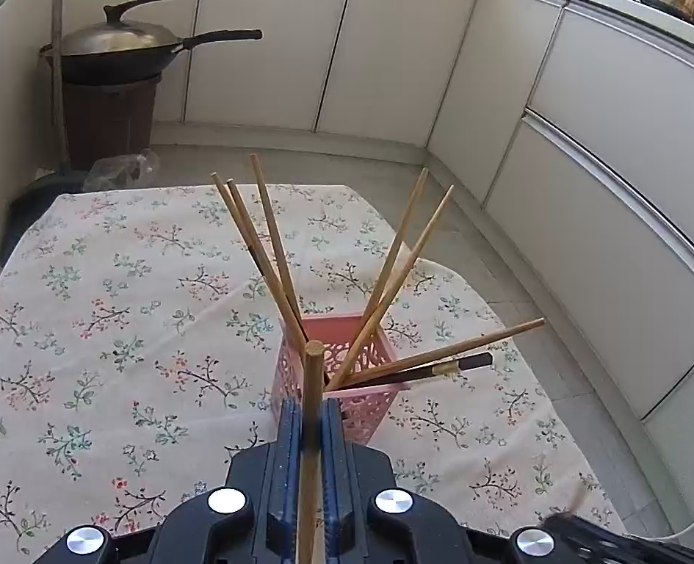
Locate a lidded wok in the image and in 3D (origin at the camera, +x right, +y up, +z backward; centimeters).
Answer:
(136, 43), at (-43.7, 51.8, -79.7)

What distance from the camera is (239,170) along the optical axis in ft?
4.131

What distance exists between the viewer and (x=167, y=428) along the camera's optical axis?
0.339 meters

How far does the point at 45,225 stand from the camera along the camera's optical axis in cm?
49.6

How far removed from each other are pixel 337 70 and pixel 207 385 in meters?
1.146

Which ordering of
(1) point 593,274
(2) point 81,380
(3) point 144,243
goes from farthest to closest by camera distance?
(1) point 593,274, (3) point 144,243, (2) point 81,380

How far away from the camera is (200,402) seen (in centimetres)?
36.8

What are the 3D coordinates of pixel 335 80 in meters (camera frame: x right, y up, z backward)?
(-0.028, 0.615, -1.286)

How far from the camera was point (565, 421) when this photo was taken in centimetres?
82.8

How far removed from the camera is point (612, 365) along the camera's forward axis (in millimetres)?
840

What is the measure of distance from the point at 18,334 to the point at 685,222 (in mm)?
1022

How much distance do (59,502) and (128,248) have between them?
0.308 meters

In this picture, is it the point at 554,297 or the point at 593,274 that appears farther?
the point at 554,297

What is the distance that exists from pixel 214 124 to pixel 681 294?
1283 mm

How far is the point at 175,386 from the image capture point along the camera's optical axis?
14.69 inches

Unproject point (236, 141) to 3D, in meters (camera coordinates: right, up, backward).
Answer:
(-0.339, 0.440, -1.333)

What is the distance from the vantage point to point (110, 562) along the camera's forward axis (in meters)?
0.059

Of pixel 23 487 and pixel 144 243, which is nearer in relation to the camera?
pixel 23 487
